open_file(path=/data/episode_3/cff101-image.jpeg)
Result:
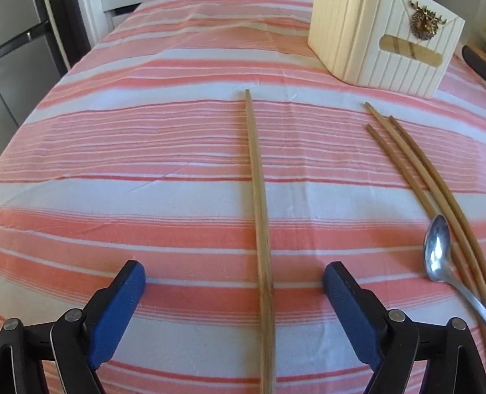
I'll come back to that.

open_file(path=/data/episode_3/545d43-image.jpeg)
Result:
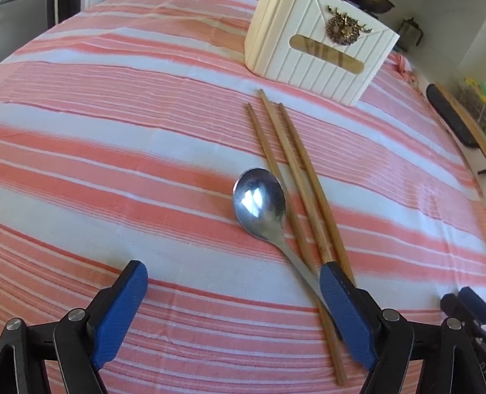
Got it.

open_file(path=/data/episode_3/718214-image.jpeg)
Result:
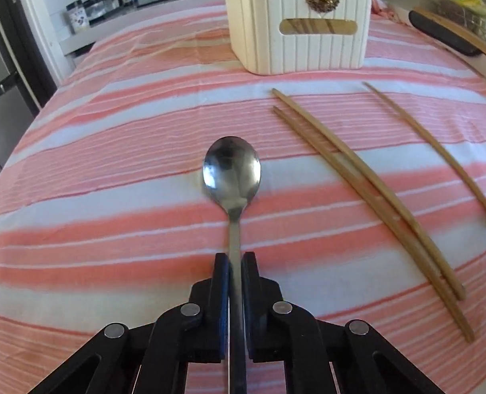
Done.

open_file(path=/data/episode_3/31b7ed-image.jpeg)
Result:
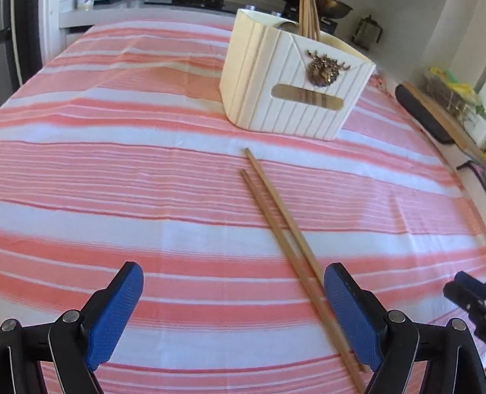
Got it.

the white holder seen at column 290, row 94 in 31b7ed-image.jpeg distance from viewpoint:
247 millimeters
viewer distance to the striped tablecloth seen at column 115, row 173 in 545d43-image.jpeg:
140 millimeters
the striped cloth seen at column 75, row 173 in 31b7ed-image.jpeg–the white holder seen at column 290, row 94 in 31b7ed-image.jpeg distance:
228 millimeters
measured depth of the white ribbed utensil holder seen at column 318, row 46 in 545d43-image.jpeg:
222 millimeters
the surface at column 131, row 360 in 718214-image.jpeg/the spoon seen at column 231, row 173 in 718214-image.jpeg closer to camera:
The surface at column 131, row 360 in 718214-image.jpeg
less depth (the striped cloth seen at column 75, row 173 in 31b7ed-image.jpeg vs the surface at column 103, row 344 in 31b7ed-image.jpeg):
The surface at column 103, row 344 in 31b7ed-image.jpeg
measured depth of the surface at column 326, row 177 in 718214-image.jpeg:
156 millimeters
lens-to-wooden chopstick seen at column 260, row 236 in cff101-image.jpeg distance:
125 millimeters
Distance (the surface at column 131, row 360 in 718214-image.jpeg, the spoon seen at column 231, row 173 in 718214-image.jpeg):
114 millimeters
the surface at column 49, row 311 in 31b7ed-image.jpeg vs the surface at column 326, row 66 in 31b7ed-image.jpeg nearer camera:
The surface at column 49, row 311 in 31b7ed-image.jpeg
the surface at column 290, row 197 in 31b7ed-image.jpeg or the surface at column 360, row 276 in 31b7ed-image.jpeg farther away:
The surface at column 290, row 197 in 31b7ed-image.jpeg
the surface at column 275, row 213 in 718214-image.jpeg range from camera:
142 millimeters
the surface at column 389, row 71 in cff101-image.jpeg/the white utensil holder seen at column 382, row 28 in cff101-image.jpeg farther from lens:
The surface at column 389, row 71 in cff101-image.jpeg
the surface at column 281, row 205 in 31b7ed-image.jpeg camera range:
212 millimeters
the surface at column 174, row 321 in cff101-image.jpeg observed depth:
99 millimeters
